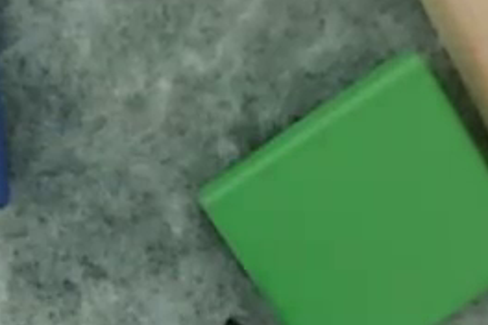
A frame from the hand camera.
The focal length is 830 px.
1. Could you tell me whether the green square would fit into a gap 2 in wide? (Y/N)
Y.
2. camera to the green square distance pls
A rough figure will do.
5 in.
